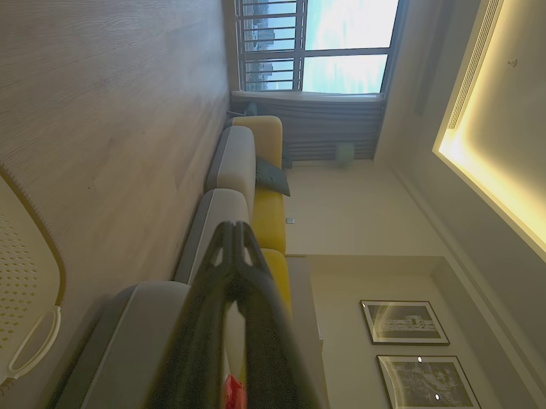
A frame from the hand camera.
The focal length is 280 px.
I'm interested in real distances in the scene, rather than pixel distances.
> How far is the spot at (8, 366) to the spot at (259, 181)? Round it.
2.7 m or so.
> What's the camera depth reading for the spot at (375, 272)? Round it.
Around 3.0 m.
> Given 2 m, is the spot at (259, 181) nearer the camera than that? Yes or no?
No
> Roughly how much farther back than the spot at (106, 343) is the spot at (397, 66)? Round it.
Just about 3.2 m.
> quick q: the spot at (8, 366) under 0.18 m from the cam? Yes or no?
No
